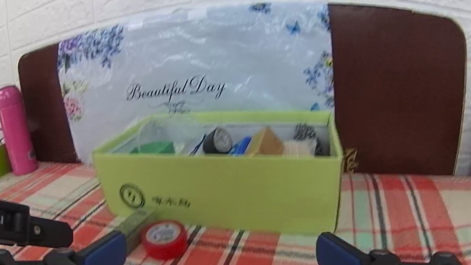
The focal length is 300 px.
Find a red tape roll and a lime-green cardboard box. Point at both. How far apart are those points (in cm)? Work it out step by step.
Red tape roll: pixel (164, 240), depth ≈ 28.4 cm
Lime-green cardboard box: pixel (273, 193), depth ≈ 28.3 cm
Gap across the image ≈ 11.7 cm
Depth gap = 28.4 - 28.3 = 0.1 cm
Straight-line distance = sqrt(gap across the image^2 + depth gap^2) = sqrt(11.7^2 + 0.1^2) = 11.7 cm
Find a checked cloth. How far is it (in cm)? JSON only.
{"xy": [413, 216], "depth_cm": 28.3}
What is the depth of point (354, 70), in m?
0.362
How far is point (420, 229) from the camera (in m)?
0.264
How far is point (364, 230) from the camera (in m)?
0.285
